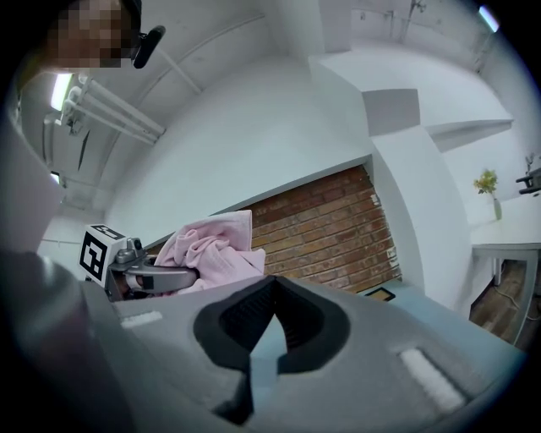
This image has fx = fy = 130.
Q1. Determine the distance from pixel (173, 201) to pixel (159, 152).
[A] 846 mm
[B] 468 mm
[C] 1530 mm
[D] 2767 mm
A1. [A] 846 mm

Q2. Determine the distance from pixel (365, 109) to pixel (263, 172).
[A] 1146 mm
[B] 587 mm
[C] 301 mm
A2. [B] 587 mm

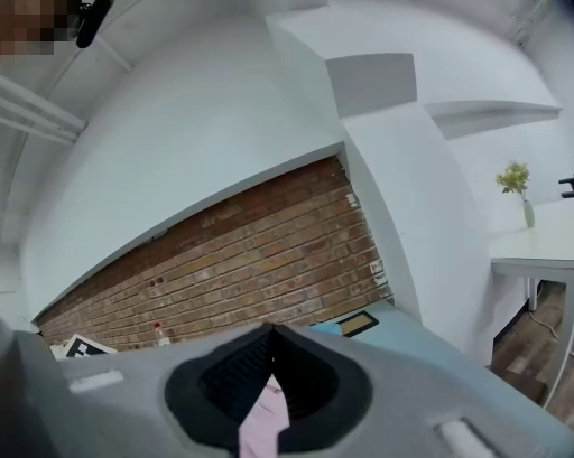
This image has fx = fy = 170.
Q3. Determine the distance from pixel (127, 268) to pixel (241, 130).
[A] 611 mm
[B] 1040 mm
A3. [B] 1040 mm

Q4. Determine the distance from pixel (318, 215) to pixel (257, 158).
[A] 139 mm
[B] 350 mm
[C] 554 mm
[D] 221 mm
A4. [B] 350 mm

